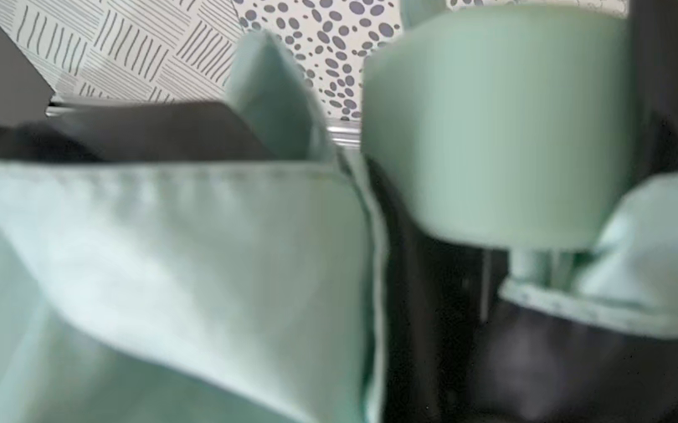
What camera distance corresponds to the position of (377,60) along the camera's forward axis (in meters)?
0.069

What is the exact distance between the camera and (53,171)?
6.1cm

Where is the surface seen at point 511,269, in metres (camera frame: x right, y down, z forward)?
(0.018, 0.006, 0.057)

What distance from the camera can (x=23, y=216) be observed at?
0.209 feet

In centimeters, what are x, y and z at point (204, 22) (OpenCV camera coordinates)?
(-15.9, -22.2, 75.9)

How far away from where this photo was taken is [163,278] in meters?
0.061

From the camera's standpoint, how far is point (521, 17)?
2.10 inches

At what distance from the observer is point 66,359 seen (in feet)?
0.224

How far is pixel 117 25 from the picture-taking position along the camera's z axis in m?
0.803

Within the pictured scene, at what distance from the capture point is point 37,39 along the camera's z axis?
34.10 inches

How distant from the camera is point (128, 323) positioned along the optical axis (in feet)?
0.213

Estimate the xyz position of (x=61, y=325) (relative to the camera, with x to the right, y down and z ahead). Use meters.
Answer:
(-0.029, 0.011, 0.068)
